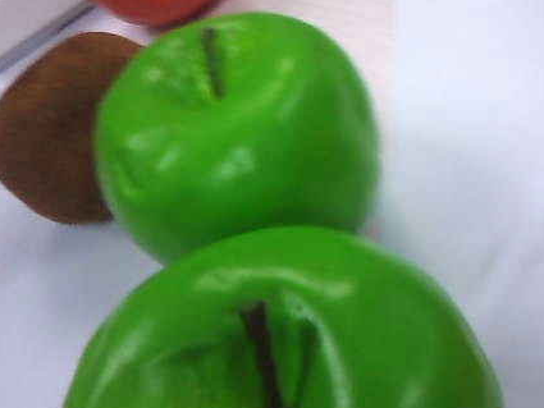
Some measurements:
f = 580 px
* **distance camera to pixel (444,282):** 6.6 inches
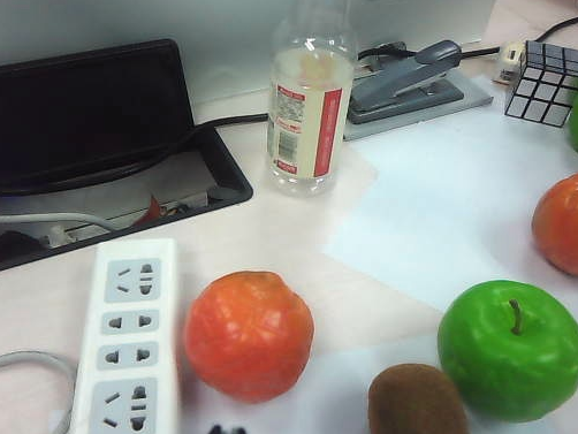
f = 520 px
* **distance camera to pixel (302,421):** 12.5 inches
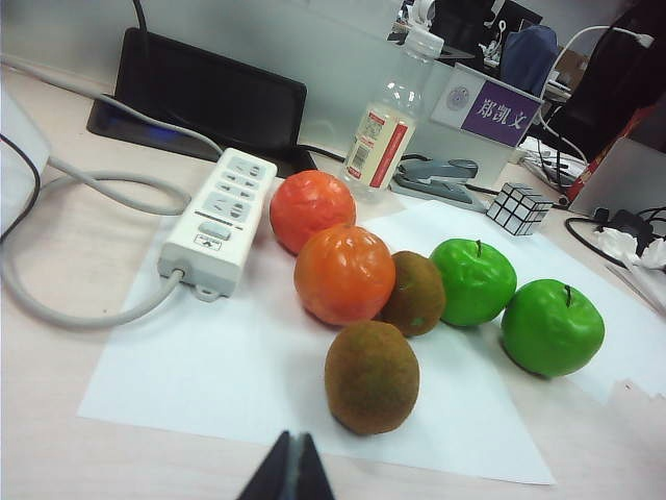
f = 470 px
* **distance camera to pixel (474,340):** 16.9 inches
